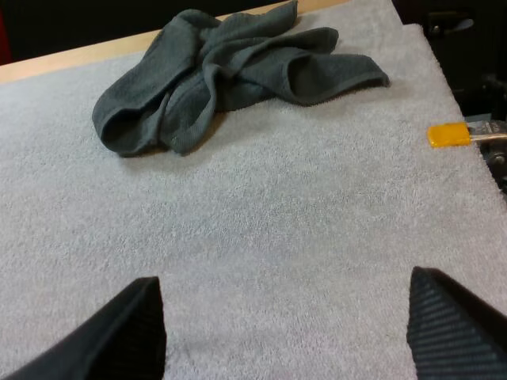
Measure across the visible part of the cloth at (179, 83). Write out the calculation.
True size ≈ 29.9 cm
Opposite edges: (93, 113), (336, 31)
Apparent size = √((336 − 93)² + (113 − 31)²) = 256 px
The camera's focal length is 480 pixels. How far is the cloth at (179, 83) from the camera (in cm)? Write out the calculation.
Distance = focal length × true size / apparent size = 480 × 29.9 / 256 = 56.1 cm
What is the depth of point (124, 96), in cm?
55.8
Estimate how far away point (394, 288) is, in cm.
35.5
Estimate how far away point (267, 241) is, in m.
0.411
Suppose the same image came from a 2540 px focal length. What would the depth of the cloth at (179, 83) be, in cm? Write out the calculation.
Distance = focal length × true size / apparent size = 2540 × 29.9 / 256 = 296.7 cm
